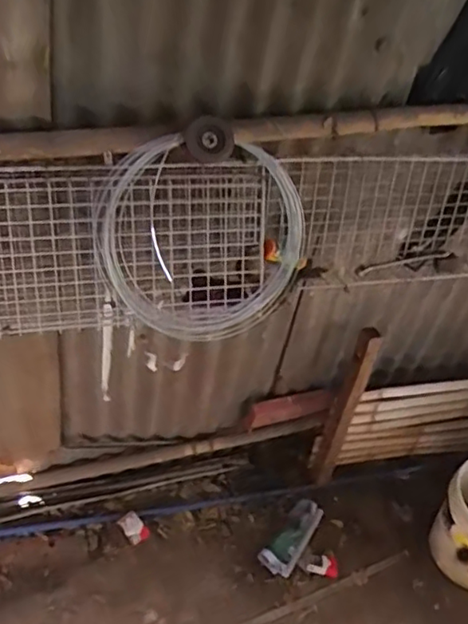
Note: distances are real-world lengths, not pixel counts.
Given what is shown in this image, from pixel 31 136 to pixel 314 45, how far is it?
56.4 cm

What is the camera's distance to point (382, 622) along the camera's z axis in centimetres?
177.4

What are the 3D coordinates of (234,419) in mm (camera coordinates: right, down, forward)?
(-1, 345, 1948)

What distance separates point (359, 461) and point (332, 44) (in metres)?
1.44

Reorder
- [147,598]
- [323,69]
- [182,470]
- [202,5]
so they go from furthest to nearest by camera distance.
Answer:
[182,470] → [147,598] → [323,69] → [202,5]

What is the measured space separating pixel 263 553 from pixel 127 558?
16.18 inches

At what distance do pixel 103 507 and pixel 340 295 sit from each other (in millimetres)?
1006

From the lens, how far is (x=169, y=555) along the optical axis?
1827mm

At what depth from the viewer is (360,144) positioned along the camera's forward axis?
1309mm

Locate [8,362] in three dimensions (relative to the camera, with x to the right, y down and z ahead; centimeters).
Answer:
(-58.5, 13.1, 155.1)

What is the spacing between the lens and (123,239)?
1184 mm

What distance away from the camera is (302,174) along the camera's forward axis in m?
1.32

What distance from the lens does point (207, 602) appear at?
173.4 centimetres

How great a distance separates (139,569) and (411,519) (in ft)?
3.03

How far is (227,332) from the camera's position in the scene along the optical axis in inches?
52.19

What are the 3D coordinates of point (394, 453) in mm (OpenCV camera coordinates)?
(566, 501, 2161)

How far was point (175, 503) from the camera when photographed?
200.6 centimetres

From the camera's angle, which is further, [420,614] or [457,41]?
[420,614]

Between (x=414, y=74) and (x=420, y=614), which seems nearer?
(x=414, y=74)

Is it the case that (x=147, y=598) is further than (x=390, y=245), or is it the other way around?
(x=147, y=598)

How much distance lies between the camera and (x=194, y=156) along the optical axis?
1.16 metres

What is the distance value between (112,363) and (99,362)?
0.133ft

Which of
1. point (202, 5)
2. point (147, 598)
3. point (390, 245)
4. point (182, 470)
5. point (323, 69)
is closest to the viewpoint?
point (202, 5)
